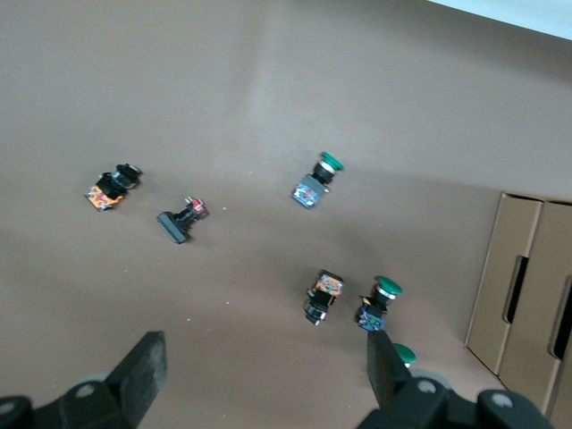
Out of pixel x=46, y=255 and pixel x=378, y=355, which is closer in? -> Pixel x=378, y=355
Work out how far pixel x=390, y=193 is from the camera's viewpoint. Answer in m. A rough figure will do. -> 0.50 m
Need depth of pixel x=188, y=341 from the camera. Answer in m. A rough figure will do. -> 0.54 m
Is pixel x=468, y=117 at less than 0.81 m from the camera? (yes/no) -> Yes
